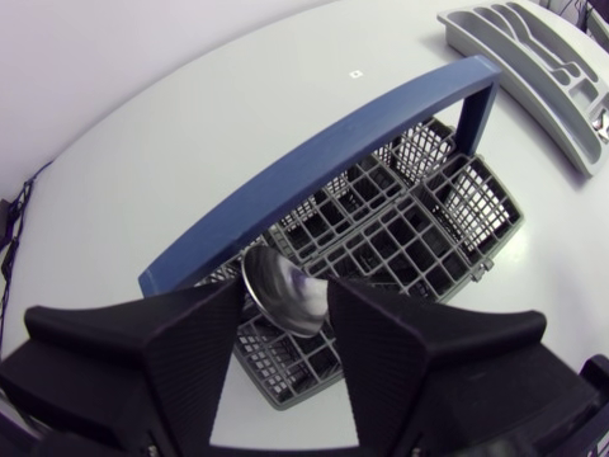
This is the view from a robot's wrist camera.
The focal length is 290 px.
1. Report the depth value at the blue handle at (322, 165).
9.5 cm
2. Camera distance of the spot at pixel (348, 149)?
9.6 cm
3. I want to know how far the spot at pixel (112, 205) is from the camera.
39.8 cm
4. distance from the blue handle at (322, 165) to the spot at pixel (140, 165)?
43.2 cm
